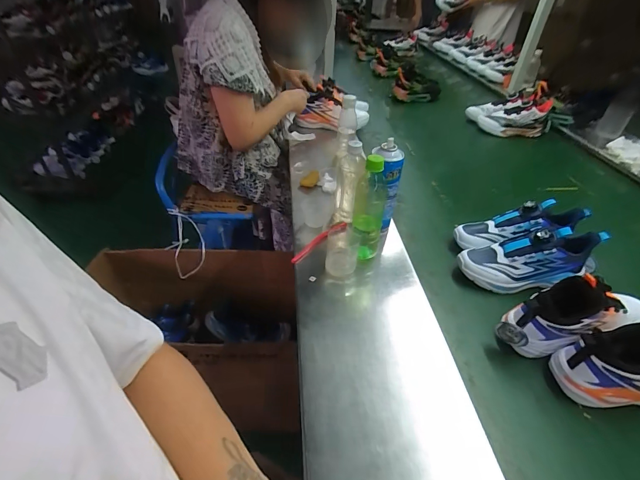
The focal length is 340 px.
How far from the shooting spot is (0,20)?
1.59 metres

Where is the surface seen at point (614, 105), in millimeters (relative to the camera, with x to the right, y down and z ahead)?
(1026, -468, 1184)

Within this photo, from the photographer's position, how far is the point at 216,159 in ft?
3.50

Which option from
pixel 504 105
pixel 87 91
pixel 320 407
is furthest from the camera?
pixel 87 91

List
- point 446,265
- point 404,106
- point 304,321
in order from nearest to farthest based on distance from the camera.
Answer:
point 304,321 < point 446,265 < point 404,106

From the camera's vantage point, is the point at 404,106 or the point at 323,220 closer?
the point at 323,220

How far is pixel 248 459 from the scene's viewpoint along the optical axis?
31.4 cm

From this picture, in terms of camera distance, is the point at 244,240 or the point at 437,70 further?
the point at 437,70

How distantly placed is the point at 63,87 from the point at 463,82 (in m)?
2.30

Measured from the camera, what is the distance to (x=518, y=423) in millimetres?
485

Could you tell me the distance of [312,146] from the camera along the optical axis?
1.12 m

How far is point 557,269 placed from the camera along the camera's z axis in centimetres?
64.7

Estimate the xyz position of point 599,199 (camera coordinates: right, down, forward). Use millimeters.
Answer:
(892, -128, 1083)

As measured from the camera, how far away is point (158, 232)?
2.18m

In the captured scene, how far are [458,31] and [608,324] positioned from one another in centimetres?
233.7

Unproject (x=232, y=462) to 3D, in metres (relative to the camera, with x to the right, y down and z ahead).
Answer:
(-0.078, 0.198, 0.302)

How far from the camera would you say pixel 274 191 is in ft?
3.70

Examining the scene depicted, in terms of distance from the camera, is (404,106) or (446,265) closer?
(446,265)

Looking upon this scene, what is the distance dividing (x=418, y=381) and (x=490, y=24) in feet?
7.67

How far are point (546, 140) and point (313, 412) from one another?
4.195ft

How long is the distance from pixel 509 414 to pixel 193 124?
106.7 centimetres

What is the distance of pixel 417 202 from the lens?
2.983 feet

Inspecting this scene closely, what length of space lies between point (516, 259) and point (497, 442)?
33.3 centimetres
